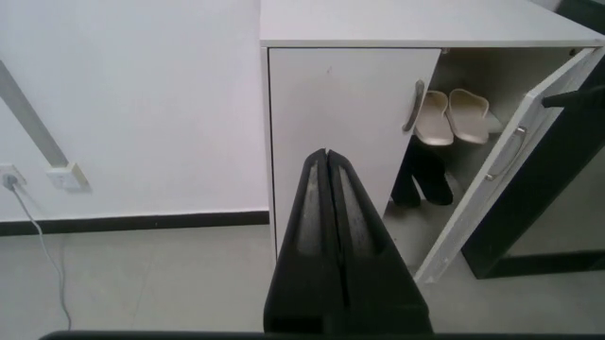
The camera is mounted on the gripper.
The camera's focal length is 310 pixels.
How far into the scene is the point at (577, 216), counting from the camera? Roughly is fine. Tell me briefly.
Roughly 83 centimetres from the viewpoint.

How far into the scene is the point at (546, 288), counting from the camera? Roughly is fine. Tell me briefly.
Roughly 105 centimetres from the viewpoint.

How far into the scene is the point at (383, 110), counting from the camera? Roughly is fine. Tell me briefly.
Roughly 51 centimetres from the viewpoint.

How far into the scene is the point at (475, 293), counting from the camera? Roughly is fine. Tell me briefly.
Roughly 102 centimetres from the viewpoint.

